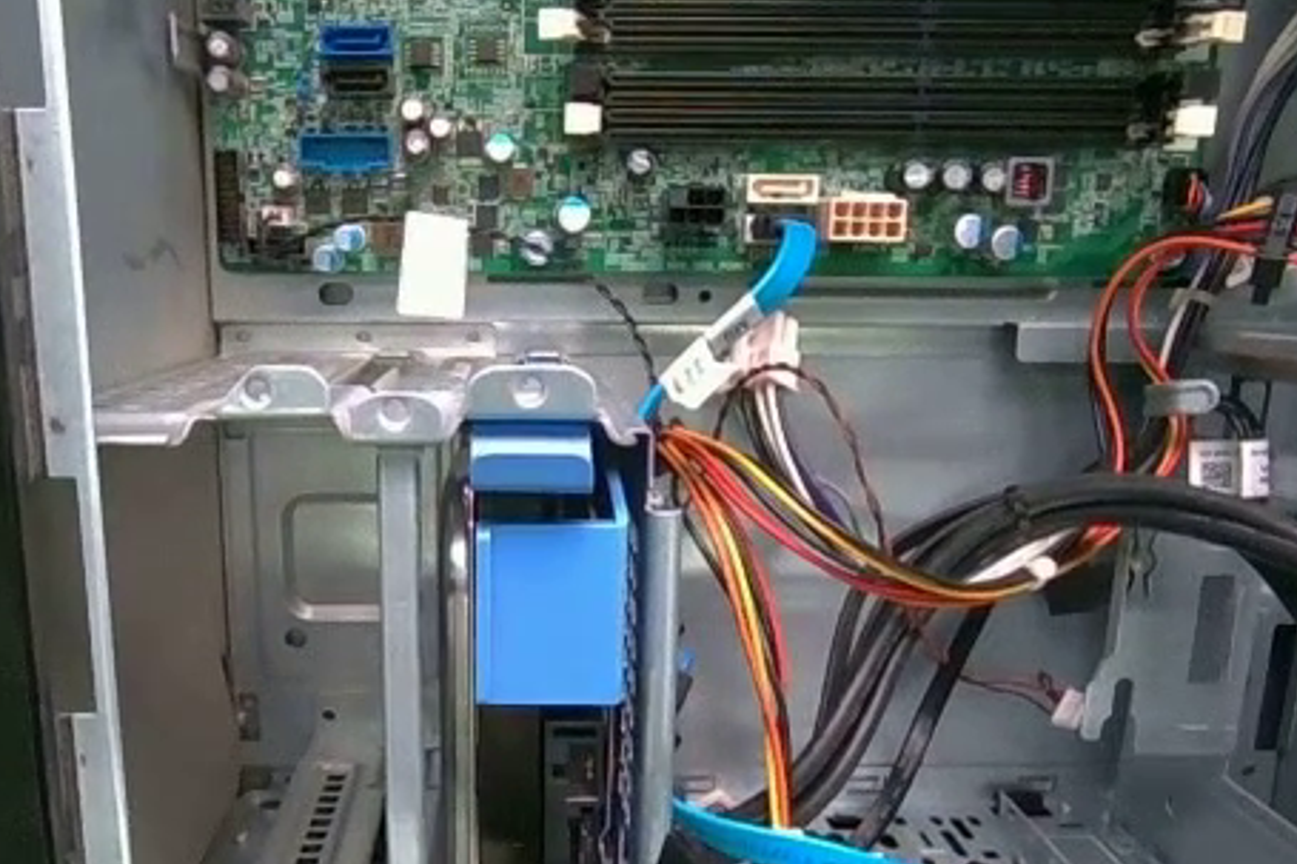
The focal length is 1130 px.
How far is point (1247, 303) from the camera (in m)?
0.27
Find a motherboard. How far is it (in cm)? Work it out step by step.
Position in the image: (731, 35)
Opposite edges: (203, 59), (1215, 59)
Apparent size = 1215 - 203 = 1012 px
True size ≈ 24.2 cm
Depth = focal length * true size / apparent size = 1130 * 24.2 / 1012 = 27.0 cm
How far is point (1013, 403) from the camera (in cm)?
30.9
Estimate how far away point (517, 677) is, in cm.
16.3
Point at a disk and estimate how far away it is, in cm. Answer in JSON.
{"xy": [545, 585], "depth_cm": 16.0}
